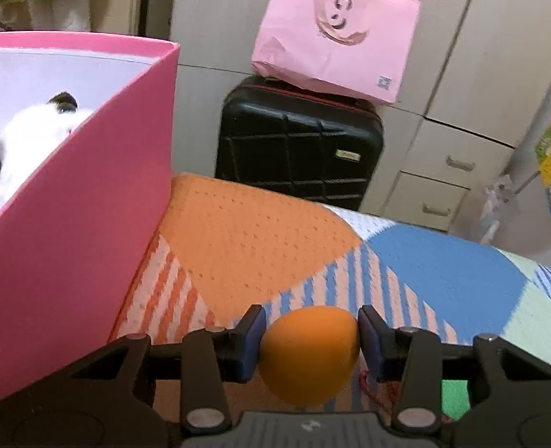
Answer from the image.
<question>Depth difference? the surface at (223,142) vs. the surface at (538,423).</question>
<answer>Roughly 70.2 centimeters.</answer>
<question>What's the distance to the surface at (23,171) from the camera position?</question>
<answer>Roughly 12.1 centimeters.</answer>
<question>In three-dimensional space, how far apart are the surface at (97,394) and the surface at (223,142)?</question>
<answer>Roughly 71.6 centimeters.</answer>
<question>What distance separates the surface at (385,298) from the camera?</question>
<answer>Roughly 21.4 centimeters.</answer>
<question>Which is further into the scene, the surface at (326,251) or the surface at (94,346)?</question>
<answer>The surface at (326,251).</answer>
<question>What's the range from the camera to the surface at (97,394)?</question>
<answer>Roughly 6.5 centimeters.</answer>
